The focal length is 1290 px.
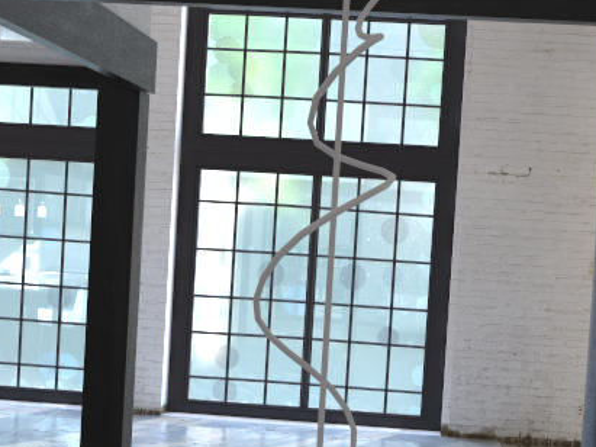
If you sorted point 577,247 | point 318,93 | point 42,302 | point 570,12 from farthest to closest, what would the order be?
point 42,302 > point 577,247 > point 570,12 > point 318,93

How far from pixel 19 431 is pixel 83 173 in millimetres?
2684

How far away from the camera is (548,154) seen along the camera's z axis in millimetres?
10966

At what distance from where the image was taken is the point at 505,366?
433 inches

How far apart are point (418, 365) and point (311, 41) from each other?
3.03 meters

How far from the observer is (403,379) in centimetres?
1140

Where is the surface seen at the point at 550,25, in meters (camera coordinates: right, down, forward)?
(2.14, -1.68, 10.97)

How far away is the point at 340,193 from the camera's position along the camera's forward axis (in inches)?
452

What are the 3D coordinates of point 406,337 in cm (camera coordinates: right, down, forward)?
(97, 102, 1141)

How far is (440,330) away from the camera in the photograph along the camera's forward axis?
11.3 metres

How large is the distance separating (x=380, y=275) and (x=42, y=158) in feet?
10.6

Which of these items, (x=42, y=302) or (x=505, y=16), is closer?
(x=505, y=16)

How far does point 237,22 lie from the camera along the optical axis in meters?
11.6

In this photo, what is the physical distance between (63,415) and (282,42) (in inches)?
149

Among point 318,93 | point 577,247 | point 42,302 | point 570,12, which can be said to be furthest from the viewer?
point 42,302

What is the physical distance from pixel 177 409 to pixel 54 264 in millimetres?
1736

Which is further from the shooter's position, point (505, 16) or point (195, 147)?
point (195, 147)

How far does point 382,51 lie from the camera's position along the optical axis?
1145cm

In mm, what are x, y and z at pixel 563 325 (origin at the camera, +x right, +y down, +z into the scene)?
(2276, 876, 10934)

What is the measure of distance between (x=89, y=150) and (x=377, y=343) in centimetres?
312

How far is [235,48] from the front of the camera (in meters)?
11.6

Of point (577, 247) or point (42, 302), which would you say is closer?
point (577, 247)

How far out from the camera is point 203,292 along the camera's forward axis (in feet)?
38.1
